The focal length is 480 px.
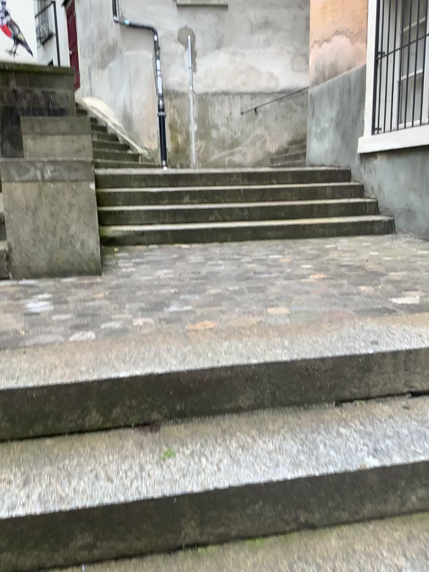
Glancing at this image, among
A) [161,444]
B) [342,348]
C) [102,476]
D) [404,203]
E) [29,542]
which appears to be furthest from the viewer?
[404,203]

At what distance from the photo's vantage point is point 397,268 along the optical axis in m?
2.93

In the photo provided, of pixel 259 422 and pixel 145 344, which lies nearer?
pixel 259 422

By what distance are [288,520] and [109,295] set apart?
1.47 m

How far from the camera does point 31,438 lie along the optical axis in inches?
54.1

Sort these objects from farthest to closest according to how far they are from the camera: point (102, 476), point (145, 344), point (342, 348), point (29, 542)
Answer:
point (145, 344) > point (342, 348) > point (102, 476) > point (29, 542)

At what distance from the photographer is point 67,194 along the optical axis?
8.79ft

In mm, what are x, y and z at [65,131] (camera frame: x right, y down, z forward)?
(-1132, -1125, 3637)

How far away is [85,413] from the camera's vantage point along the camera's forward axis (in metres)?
1.37

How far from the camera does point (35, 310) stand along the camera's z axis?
6.93ft

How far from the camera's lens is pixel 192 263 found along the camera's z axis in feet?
10.7

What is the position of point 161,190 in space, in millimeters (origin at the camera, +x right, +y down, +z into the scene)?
(-528, -900, 4789)

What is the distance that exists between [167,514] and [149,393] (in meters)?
0.35

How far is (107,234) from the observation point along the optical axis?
13.6 feet

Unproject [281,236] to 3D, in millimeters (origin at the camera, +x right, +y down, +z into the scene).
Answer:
(609, -384, 4285)

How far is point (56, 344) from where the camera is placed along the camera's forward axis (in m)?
1.69

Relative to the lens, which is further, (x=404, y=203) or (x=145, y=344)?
(x=404, y=203)

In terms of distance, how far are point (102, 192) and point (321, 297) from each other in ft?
9.95

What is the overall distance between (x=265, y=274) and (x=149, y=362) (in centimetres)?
144

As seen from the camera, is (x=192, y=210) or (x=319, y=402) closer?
(x=319, y=402)

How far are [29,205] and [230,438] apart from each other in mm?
1871

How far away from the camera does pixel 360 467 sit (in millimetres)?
1235

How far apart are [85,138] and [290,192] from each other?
7.31 ft
